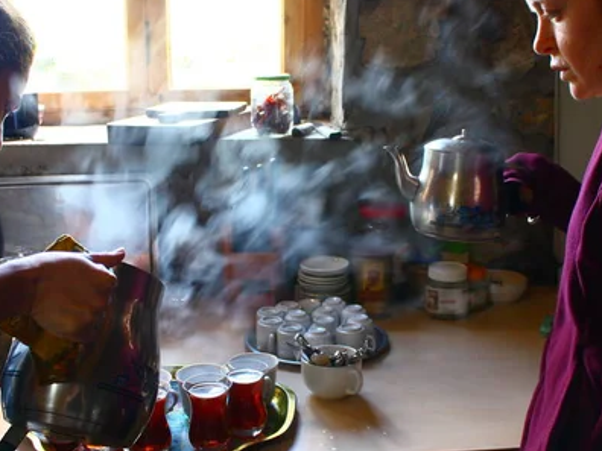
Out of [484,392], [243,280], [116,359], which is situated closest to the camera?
[116,359]

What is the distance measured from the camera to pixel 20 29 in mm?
848

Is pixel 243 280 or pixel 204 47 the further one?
pixel 204 47

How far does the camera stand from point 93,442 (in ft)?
2.93

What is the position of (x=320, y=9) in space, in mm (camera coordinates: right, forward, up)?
(47, 1792, 528)

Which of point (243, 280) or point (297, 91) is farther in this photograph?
point (297, 91)

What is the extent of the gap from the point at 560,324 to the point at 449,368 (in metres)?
0.48

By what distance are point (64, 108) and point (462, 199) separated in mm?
1083

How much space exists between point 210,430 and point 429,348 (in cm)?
50

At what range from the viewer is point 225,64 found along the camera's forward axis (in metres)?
1.84

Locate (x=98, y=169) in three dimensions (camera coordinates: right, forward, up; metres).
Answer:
(-0.44, 1.60, 0.12)

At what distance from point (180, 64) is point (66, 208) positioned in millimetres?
475

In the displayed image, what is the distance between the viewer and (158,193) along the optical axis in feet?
5.34

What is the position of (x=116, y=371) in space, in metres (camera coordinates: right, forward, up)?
(-0.22, 0.87, -0.17)

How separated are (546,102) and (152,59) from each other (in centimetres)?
94

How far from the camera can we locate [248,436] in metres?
1.07

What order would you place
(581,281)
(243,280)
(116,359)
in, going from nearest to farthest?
(581,281) → (116,359) → (243,280)

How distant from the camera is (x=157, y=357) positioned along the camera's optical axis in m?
0.91

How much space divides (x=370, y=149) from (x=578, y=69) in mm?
859

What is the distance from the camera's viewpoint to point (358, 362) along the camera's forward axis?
3.87 ft

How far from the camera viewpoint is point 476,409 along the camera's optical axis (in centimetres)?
115

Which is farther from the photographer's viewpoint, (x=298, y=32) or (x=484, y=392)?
(x=298, y=32)

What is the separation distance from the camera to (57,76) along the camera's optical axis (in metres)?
1.83
